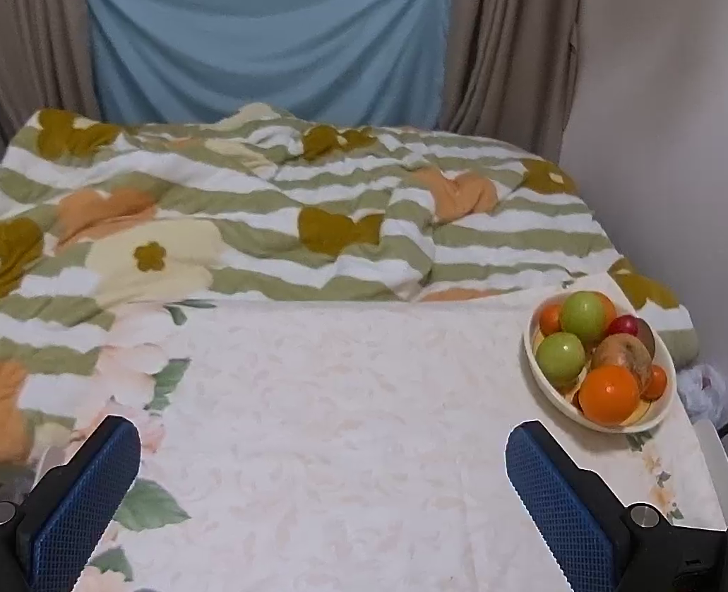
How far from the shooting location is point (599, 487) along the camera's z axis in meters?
0.078

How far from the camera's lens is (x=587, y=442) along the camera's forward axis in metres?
0.377

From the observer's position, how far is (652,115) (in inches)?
36.24

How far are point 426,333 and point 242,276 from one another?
17.06 inches

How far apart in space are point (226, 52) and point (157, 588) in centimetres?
157.4

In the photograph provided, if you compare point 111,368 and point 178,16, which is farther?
point 178,16

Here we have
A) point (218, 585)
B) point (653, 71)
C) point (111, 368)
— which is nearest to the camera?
point (218, 585)

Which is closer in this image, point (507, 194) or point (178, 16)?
point (507, 194)

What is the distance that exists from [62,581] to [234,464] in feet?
0.988

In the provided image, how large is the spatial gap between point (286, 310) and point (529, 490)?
406 millimetres

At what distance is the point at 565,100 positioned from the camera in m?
1.304

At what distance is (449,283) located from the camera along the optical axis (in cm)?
82.0

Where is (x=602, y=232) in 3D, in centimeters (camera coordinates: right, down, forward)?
(60.5, -15.9, 97.3)

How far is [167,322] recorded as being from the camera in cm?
44.9

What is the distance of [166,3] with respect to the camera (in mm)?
1156

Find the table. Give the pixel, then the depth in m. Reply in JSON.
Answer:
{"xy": [328, 489], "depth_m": 0.333}

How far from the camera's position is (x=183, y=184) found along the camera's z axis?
0.930 m

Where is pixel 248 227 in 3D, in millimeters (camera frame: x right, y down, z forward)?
(-232, -140, 849)
